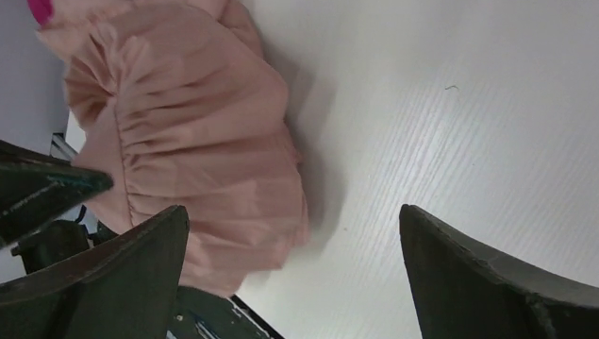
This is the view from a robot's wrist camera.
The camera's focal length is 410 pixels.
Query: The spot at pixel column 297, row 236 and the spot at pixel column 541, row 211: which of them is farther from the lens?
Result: The spot at pixel column 297, row 236 is further away.
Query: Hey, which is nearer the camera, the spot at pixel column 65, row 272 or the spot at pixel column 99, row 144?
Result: I'd say the spot at pixel column 65, row 272.
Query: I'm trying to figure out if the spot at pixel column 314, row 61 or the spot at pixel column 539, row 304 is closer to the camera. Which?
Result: Going with the spot at pixel column 539, row 304.
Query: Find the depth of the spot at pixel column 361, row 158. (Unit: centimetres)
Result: It's 37.7 centimeters away.
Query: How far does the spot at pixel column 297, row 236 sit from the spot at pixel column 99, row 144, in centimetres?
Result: Roughly 18.6 centimeters.
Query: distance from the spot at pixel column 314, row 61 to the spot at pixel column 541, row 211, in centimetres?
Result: About 23.6 centimeters.
